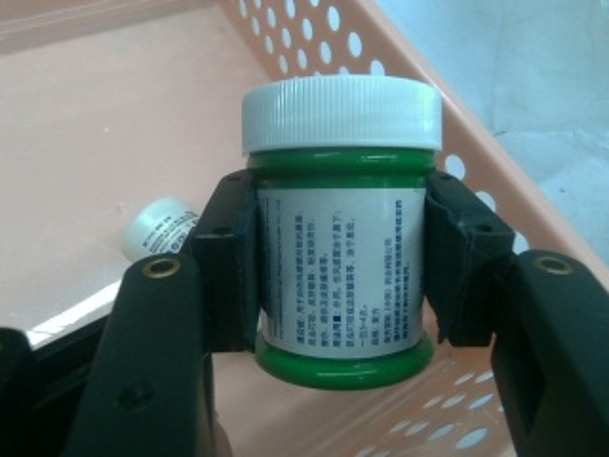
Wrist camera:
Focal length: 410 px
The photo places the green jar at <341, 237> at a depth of 7.2 cm.
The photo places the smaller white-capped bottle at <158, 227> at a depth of 15.2 cm.
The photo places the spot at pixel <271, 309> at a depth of 8.9 cm.
